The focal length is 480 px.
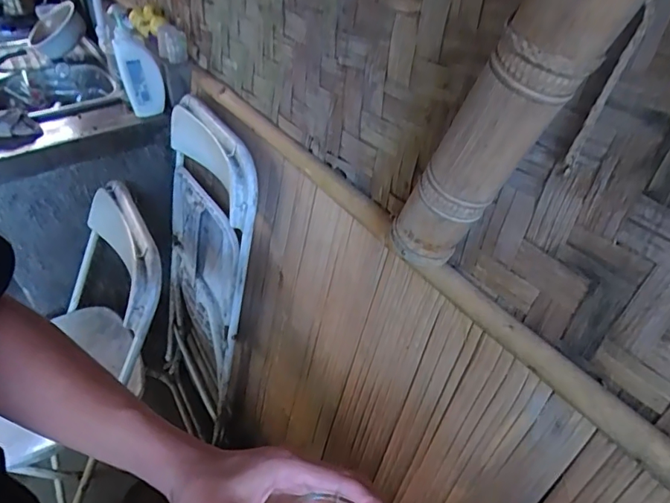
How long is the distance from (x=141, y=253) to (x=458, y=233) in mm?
656

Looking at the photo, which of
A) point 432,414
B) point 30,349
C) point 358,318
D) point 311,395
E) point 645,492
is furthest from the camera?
point 311,395

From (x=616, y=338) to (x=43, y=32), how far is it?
1.95 metres

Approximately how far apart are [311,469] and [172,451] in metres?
0.10

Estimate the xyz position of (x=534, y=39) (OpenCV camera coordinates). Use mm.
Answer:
(146, -155, 353)

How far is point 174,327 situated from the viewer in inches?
60.36

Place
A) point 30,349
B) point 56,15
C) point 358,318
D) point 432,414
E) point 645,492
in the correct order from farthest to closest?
1. point 56,15
2. point 358,318
3. point 432,414
4. point 645,492
5. point 30,349

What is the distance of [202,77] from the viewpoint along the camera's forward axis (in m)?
1.17

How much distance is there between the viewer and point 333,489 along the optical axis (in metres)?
0.32

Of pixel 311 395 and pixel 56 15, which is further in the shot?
pixel 56 15

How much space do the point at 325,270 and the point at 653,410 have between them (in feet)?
1.73

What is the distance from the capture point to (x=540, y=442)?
1.743 ft

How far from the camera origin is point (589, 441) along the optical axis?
1.588 feet

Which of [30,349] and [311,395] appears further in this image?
[311,395]

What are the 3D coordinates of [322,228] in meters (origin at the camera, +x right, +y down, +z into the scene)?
(-0.021, -0.041, 0.843)

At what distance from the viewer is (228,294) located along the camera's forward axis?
42.47 inches

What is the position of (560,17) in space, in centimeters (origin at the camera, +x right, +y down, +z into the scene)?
(14.8, -15.3, 31.5)

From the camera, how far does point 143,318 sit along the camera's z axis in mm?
917

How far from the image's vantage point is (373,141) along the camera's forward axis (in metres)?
0.70

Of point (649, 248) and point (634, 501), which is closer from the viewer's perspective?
point (649, 248)

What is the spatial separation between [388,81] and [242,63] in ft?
1.61

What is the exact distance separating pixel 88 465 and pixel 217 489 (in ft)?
3.14

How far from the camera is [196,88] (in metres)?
1.18
